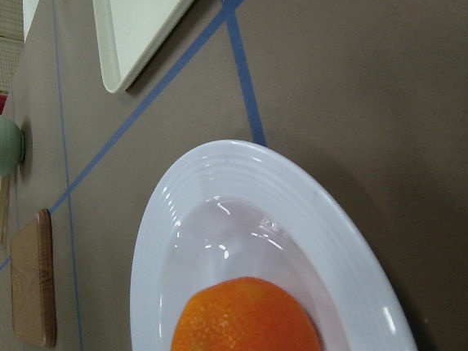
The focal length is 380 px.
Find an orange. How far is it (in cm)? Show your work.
Pixel: (243, 320)
Edge pixels: (180, 319), (309, 319)
Size in pixels = 309 - 180 = 129 px
Real size ~ 6.1 cm
Distance from the camera = focal length * real size / size in pixels = 380 * 6.1 / 129 = 18.0 cm
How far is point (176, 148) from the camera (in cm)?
30.5
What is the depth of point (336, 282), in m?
0.14
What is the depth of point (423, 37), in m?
0.15
